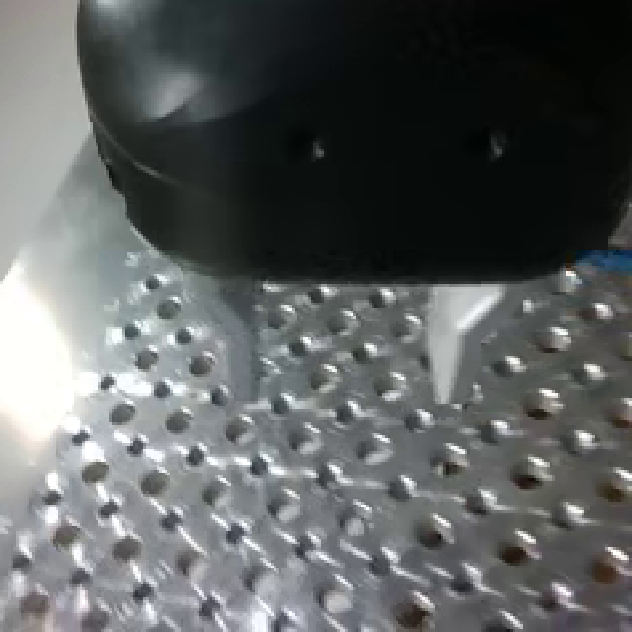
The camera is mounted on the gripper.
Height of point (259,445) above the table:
0.0 inches
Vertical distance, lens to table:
7.9 inches
